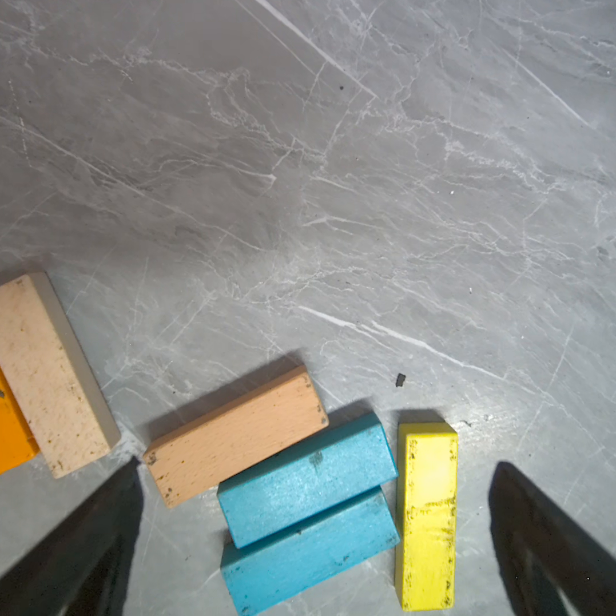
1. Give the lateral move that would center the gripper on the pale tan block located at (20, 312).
left 5.5 inches
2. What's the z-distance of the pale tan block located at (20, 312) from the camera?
roughly 7.1 inches
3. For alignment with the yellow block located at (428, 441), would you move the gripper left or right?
right
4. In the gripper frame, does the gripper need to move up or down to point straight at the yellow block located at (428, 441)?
down
